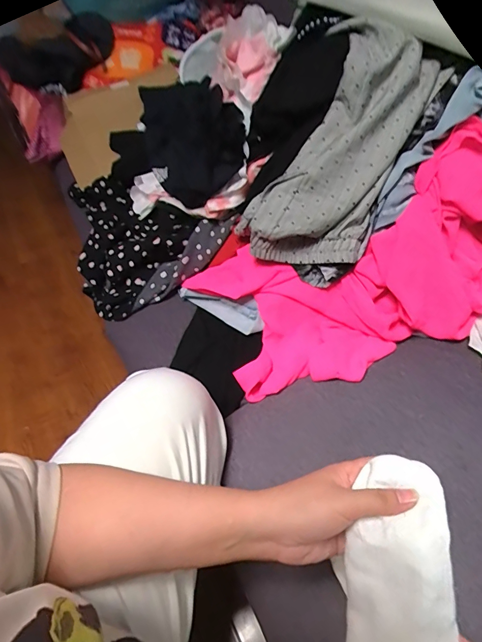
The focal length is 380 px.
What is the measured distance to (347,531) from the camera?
331 mm

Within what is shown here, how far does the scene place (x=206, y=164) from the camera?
2.368 ft

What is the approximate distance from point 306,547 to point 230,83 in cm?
76.4

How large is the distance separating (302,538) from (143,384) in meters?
0.28

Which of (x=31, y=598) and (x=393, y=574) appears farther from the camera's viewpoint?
(x=393, y=574)

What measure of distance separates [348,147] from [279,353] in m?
0.34

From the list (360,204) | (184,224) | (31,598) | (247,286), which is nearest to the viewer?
(31,598)

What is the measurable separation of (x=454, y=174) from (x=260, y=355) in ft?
1.34

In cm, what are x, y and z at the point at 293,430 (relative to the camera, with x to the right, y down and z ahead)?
(8.0, 16.8, 58.4)

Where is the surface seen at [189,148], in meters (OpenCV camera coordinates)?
(-0.099, -0.334, 0.737)

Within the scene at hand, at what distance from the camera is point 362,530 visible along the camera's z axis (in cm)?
32.5

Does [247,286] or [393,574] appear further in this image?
[247,286]

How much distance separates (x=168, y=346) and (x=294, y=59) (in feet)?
1.76

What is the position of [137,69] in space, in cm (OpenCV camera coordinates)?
(-27.6, -67.3, 101.8)

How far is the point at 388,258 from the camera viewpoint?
0.60 metres

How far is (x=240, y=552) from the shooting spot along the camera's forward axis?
329 mm

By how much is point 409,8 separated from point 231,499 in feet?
2.21

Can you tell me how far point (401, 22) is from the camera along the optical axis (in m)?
0.55

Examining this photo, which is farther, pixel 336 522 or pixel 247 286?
pixel 247 286

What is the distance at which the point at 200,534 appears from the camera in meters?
0.33

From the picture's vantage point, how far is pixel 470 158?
0.56 meters

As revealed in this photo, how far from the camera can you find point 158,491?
0.35 m

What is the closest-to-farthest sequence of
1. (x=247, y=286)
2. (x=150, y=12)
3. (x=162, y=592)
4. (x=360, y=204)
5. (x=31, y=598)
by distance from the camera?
(x=31, y=598)
(x=162, y=592)
(x=360, y=204)
(x=247, y=286)
(x=150, y=12)
